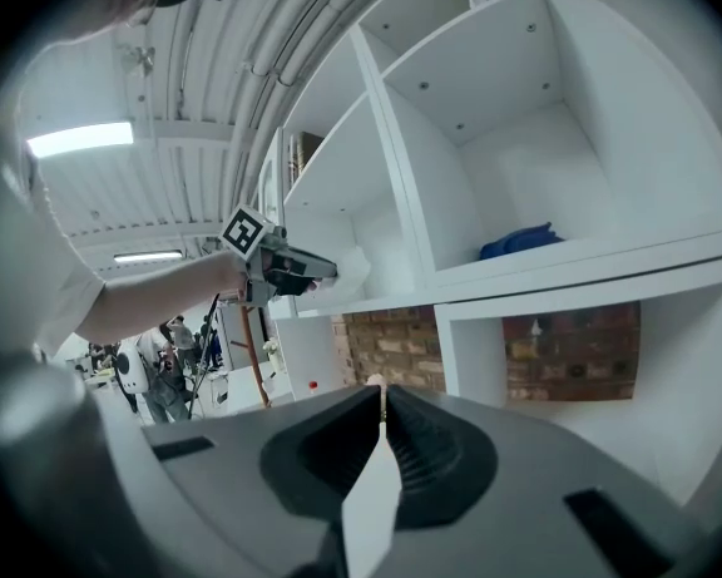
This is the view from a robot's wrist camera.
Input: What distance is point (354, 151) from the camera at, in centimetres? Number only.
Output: 34.2
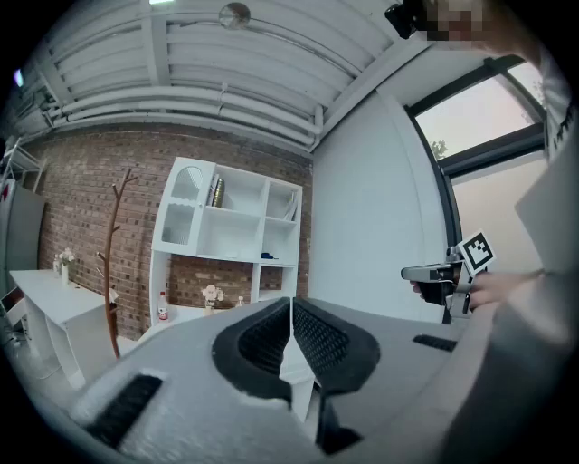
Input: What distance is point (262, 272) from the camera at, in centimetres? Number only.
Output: 120.2
